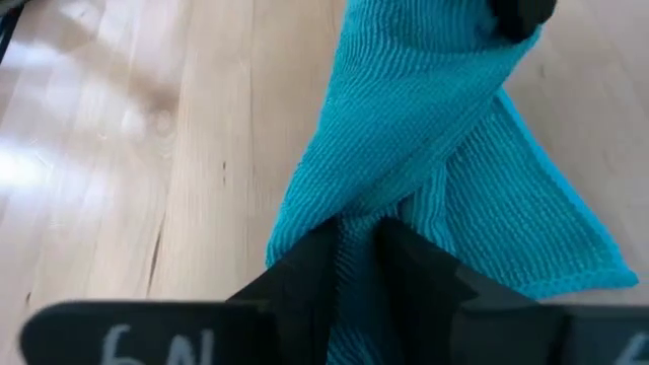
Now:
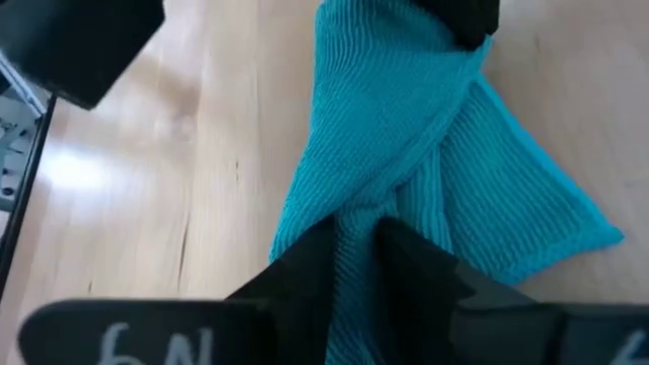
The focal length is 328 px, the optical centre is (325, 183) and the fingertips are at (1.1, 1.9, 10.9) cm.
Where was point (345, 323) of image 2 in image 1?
[346, 326]
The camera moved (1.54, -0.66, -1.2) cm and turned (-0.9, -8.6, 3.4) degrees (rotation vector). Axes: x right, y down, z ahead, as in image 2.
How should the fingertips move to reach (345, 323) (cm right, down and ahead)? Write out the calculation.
Same point in image 1: (346, 326)
Lens distortion: small
Corrected for the turn = (346, 326) rotated by (0.9, 8.6, -3.4) degrees = (404, 320)
Shift in x = 404 - 345 = 59 px
Pixels from centre = 404 - 325 = 79 px
Depth = (focal length * move right - pixels from centre * move ahead) / shift = (328 * 1.54 - 79 * (-1.2)) / 59 = (505.12 - (-94.8)) / 59 = 599.92 / 59 = 10.2 cm
Right of the camera = (x - centre x) * depth / focal length = (345 - 325) * 10.2 / 328 = 0.6 cm
Down from the camera = (y - centre y) * depth / focal length = (323 - 183) * 10.2 / 328 = 4.4 cm
Offset = (right, down, depth) - fingertips = (0.6, 4.4, 10.2) - (1.1, 1.9, 10.9) = (-0.5, 2.5, -0.7) cm
Is that point where the fingertips would close? no
